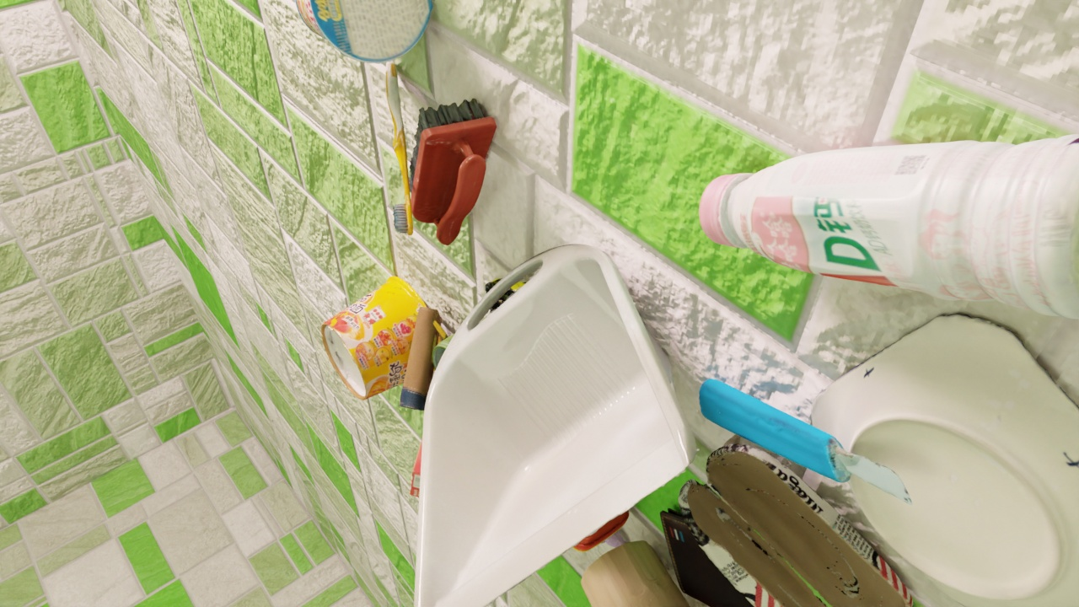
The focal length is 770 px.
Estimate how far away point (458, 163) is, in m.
0.646
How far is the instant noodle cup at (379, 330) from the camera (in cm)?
97.5
